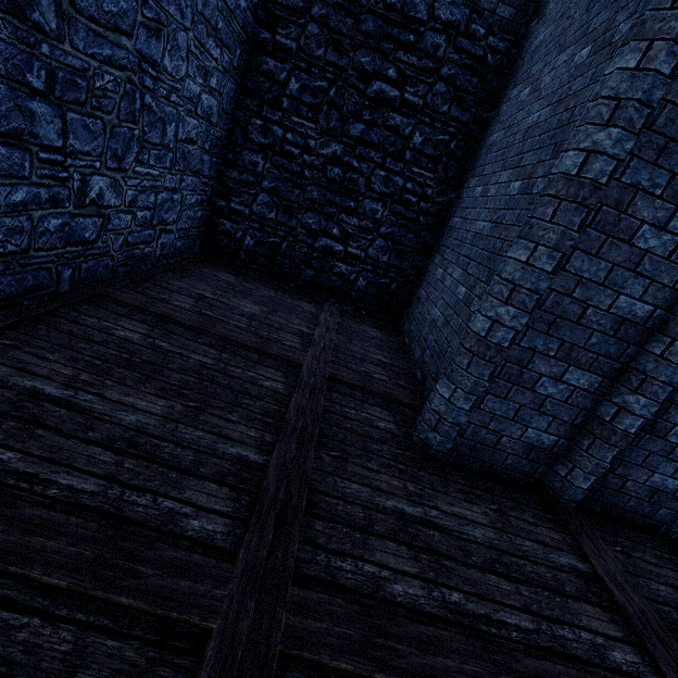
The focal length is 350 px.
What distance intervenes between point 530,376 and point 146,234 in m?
5.51

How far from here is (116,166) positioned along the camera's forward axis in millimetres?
4158

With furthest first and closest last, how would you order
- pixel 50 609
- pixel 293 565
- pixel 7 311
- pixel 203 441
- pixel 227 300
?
pixel 227 300 → pixel 7 311 → pixel 203 441 → pixel 293 565 → pixel 50 609

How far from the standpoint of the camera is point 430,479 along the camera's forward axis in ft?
11.1

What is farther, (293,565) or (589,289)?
(589,289)

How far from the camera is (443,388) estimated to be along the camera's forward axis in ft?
11.9

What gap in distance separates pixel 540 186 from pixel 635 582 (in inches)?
157

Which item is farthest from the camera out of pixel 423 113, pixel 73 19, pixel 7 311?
pixel 423 113

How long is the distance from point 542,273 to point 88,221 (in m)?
4.85

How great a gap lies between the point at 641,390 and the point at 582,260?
1.38m

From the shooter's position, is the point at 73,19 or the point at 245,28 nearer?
the point at 73,19

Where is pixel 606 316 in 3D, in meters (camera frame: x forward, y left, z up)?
(3.13, -2.41, 0.20)

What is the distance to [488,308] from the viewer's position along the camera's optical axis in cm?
330

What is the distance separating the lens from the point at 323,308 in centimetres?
694

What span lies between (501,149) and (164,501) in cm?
646

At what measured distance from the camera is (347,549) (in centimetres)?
239

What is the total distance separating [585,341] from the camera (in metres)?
3.22

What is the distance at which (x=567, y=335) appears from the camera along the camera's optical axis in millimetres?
3209

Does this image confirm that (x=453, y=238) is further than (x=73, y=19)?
Yes

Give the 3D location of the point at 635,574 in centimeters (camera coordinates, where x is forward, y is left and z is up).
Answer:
(323, -275, -218)

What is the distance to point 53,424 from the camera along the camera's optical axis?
243cm

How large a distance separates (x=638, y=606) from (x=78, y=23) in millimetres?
6860

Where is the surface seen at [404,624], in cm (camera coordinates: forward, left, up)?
(205, -39, -168)
